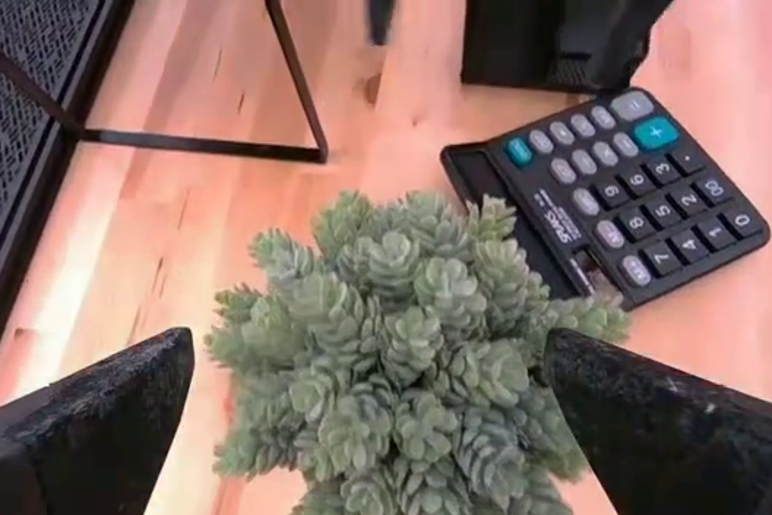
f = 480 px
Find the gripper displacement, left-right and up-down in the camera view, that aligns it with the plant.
Go 0.004 meters right and 0.014 meters down.
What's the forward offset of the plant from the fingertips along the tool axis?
Around 0.024 meters forward.
